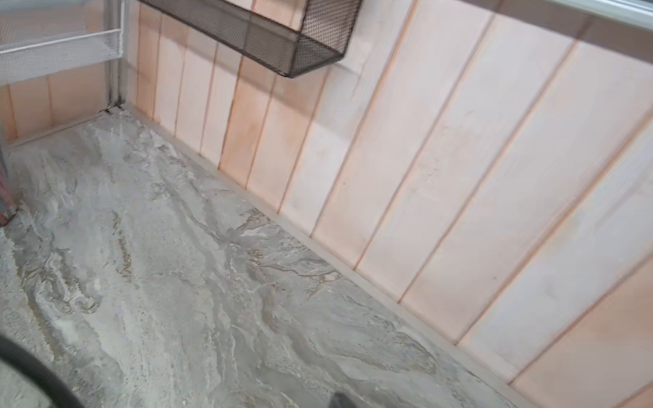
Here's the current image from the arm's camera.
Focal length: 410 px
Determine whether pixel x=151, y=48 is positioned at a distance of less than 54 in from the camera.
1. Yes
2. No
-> 1
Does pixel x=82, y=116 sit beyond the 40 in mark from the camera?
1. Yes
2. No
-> 2
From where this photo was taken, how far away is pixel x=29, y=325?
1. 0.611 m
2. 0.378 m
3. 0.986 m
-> 2
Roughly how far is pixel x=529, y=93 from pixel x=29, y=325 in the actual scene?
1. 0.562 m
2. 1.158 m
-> 1
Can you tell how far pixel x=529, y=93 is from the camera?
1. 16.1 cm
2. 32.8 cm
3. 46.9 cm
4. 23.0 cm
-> 3
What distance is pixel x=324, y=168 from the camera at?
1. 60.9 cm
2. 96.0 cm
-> 1
